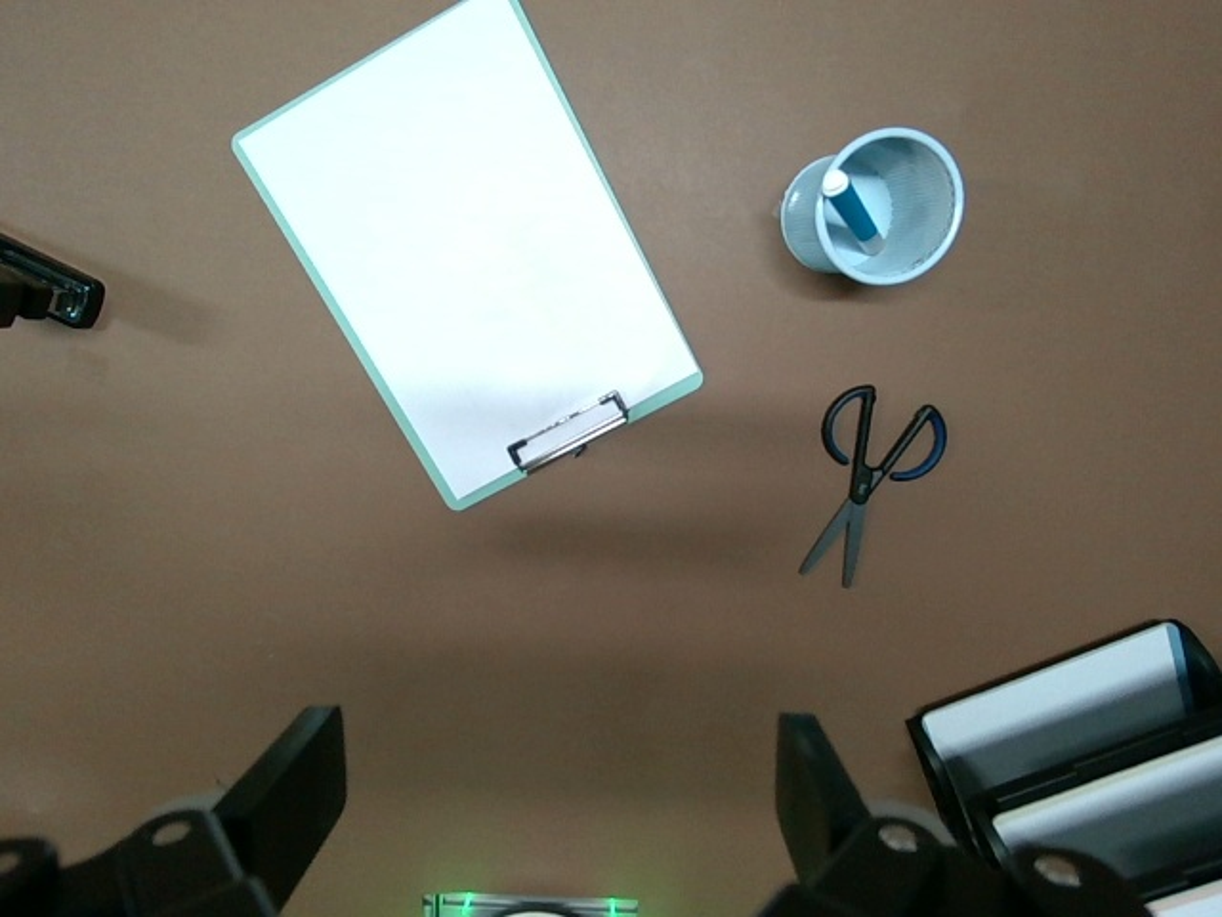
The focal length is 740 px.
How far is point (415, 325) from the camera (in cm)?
54.3
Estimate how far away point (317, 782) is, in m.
0.137
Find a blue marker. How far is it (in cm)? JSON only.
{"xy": [837, 190], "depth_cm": 41.8}
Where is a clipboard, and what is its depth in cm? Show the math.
Location: (440, 195)
Opposite edges: (367, 60), (581, 450)
Size in pixels = sqrt((581 - 367)**2 + (450 - 60)**2) = 445 px
Actual size ~ 30.9 cm
Depth = focal length * actual size / size in pixels = 740 * 30.9 / 445 = 51.4 cm
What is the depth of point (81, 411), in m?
0.555
